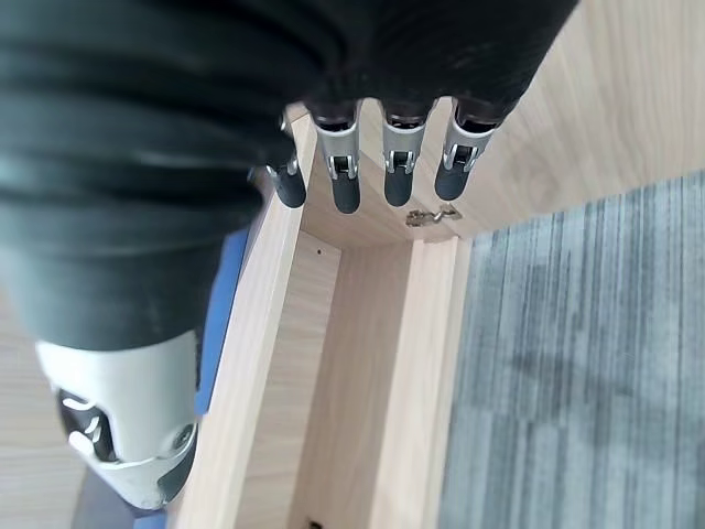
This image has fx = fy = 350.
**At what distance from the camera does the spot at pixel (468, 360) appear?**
~655 millimetres.

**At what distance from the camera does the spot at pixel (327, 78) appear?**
~66 millimetres.

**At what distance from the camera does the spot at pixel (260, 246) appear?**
~432 millimetres.

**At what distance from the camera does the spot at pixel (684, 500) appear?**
~429 millimetres.

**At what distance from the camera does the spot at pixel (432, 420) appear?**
~620 millimetres.

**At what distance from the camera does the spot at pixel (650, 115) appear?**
~391 millimetres.

